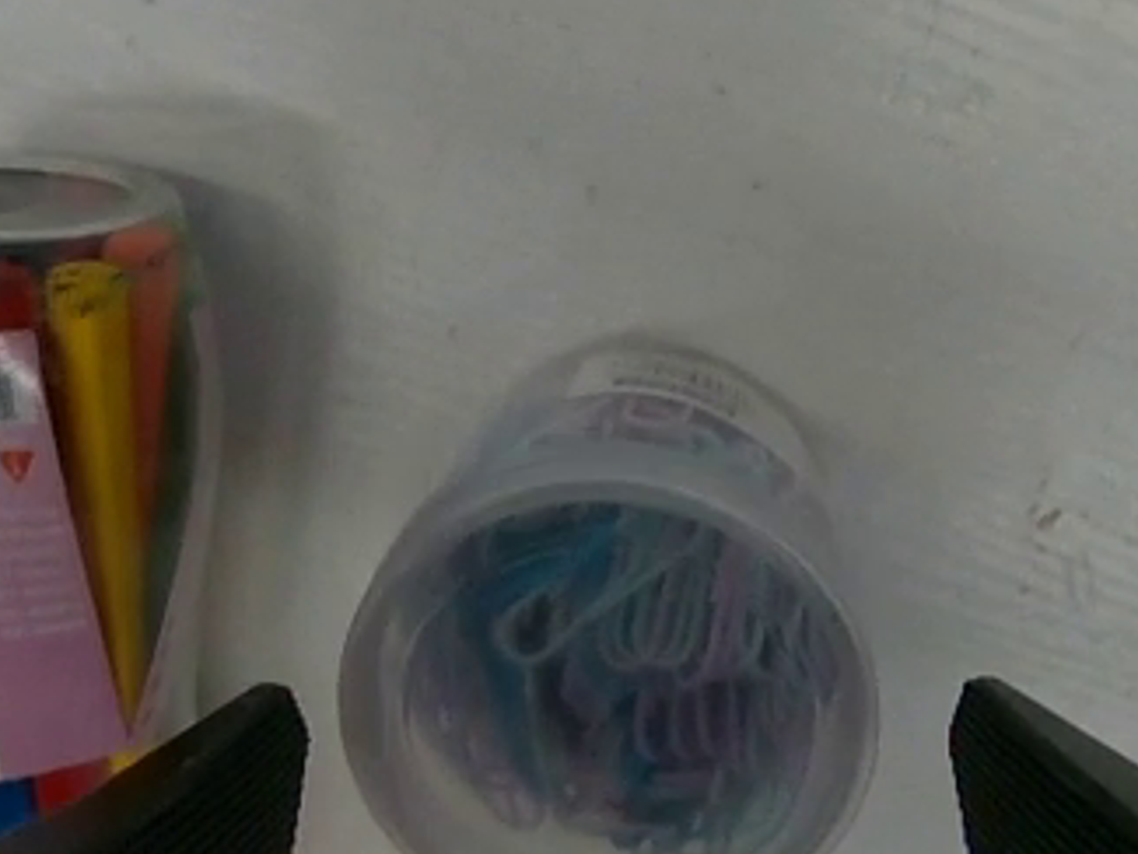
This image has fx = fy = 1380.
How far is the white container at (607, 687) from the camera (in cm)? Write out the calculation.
Physical span ≈ 5.8 cm
Edge pixels: (343, 723), (839, 584)
Span in pixels = √((839 − 343)² + (723 − 584)²) = 515 px
Depth = focal length × physical span / span in pixels = 1380 × 5.8 / 515 = 15.5 cm
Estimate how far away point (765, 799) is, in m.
0.156
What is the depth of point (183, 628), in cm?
18.5
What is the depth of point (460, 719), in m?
0.155
